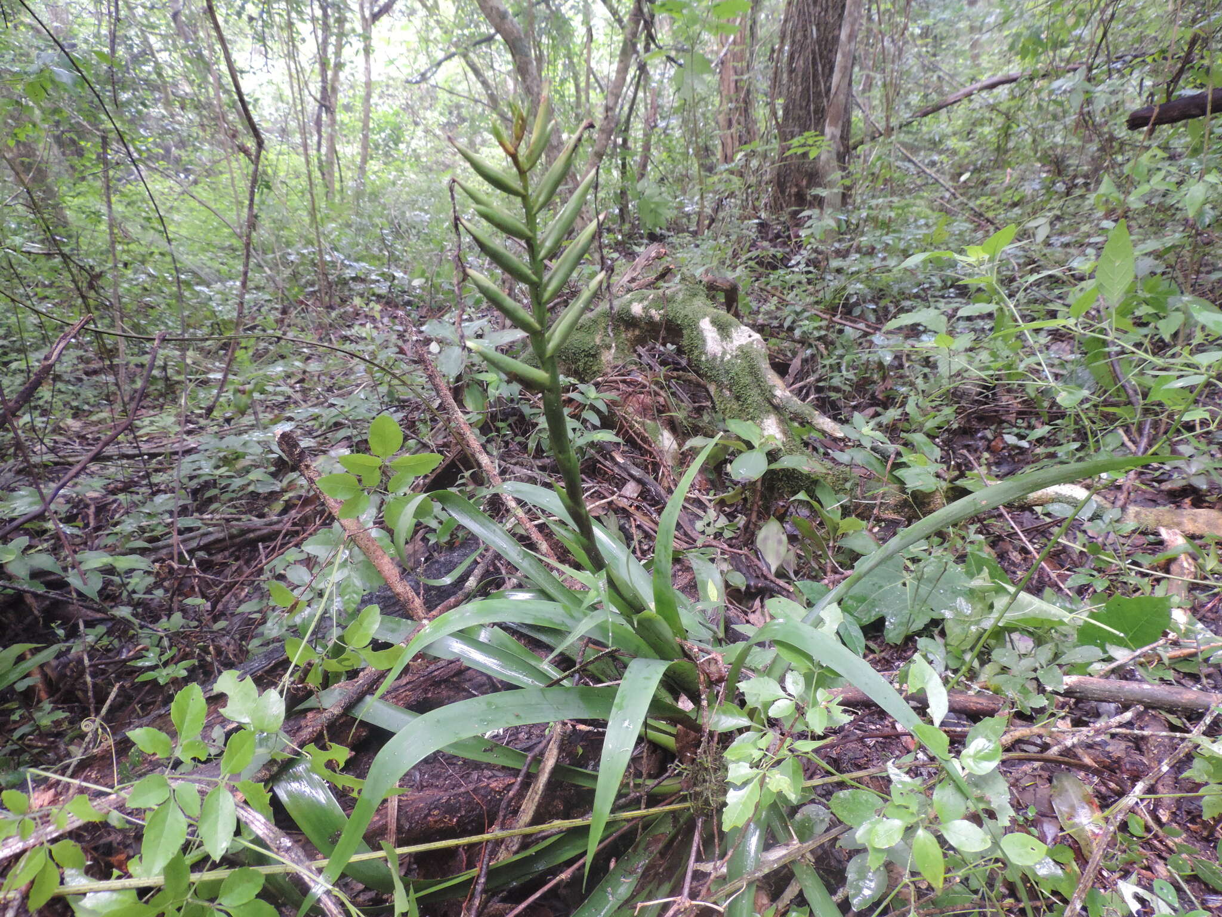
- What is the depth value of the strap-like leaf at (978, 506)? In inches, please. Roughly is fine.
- ~28 in
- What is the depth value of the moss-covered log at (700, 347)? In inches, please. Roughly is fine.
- ~66 in
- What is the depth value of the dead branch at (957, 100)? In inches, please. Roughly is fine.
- ~123 in
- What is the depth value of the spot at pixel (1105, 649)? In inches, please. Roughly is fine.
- ~32 in
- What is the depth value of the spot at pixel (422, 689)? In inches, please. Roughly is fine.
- ~39 in
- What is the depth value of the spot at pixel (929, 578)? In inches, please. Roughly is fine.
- ~40 in
